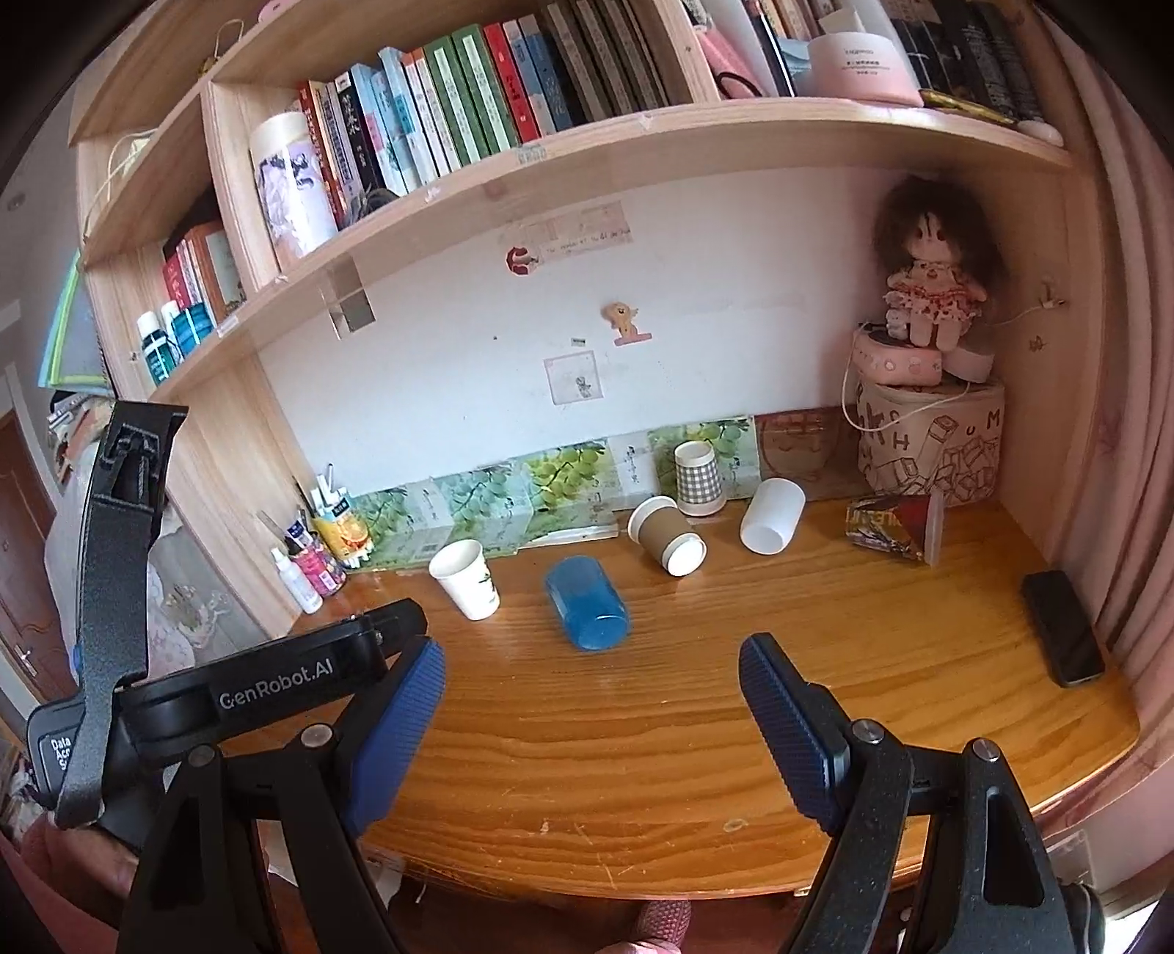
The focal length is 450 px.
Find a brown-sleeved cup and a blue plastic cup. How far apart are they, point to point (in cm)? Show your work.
Brown-sleeved cup: pixel (658, 525), depth ≈ 52.4 cm
Blue plastic cup: pixel (593, 614), depth ≈ 44.7 cm
Difference across the image ≈ 11.6 cm
Depth difference = 52.4 − 44.7 = 7.7 cm
Total distance = √(difference across the image² + depth difference²) = √(11.6² + 7.7²) = 13.9 cm
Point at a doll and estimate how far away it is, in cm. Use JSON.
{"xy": [935, 246], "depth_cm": 33.5}
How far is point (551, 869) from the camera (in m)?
0.279
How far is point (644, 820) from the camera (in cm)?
30.1
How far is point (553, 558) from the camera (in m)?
0.629
